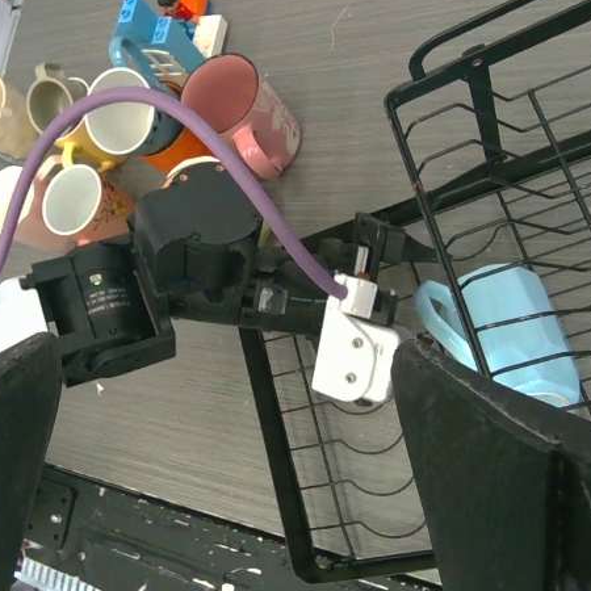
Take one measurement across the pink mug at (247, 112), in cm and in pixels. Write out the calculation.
Real size ≈ 13.3 cm
Edge pixels: (199, 65), (293, 157)
Size in pixels = √((293 − 199)² + (157 − 65)²) = 132 px
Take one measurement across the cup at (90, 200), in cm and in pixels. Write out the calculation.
Real size ≈ 7.3 cm
Edge pixels: (73, 239), (101, 177)
Size in pixels = √((101 − 73)² + (239 − 177)²) = 68 px
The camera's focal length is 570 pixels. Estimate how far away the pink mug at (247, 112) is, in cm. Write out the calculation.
Depth = focal length × real size ÷ size in pixels = 570 × 13.3 ÷ 132 = 57.4 cm
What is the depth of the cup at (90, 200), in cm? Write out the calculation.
Depth = focal length × real size ÷ size in pixels = 570 × 7.3 ÷ 68 = 61.2 cm
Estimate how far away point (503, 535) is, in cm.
8.9
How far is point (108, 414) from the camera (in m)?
0.654
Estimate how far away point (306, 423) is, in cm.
53.8
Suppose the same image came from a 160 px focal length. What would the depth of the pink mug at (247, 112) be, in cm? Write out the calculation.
Depth = focal length × real size ÷ size in pixels = 160 × 13.3 ÷ 132 = 16.1 cm
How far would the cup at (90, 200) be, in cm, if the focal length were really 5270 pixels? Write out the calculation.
Depth = focal length × real size ÷ size in pixels = 5270 × 7.3 ÷ 68 = 565.8 cm
